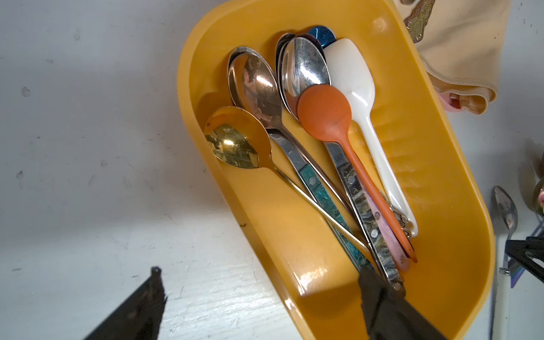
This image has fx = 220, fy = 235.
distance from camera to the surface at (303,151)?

18.3 centimeters.

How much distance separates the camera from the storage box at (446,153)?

17.8 centimeters.

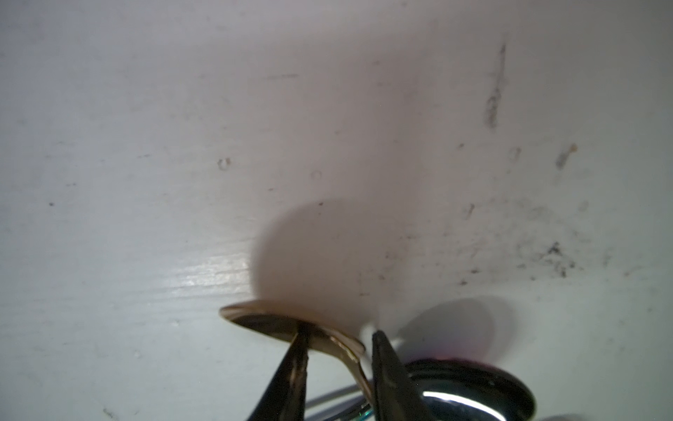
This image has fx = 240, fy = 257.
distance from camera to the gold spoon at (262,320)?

8.8 centimeters.

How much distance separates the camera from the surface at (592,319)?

9.7 centimeters.

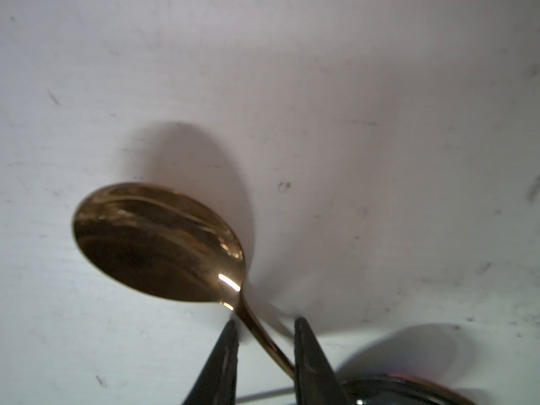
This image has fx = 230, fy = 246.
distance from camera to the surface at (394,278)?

8.5 centimeters.

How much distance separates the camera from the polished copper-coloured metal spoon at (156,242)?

6.7 centimeters.

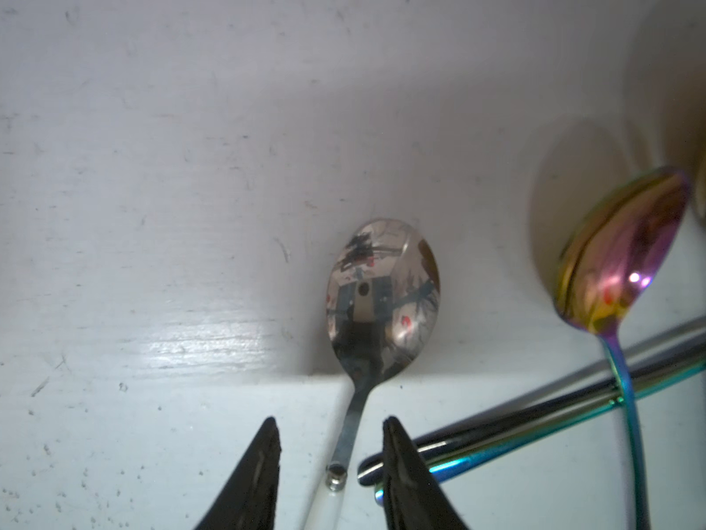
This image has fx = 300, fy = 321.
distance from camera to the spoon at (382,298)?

9.6 centimeters.

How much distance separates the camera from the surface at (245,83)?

8.1 centimeters.

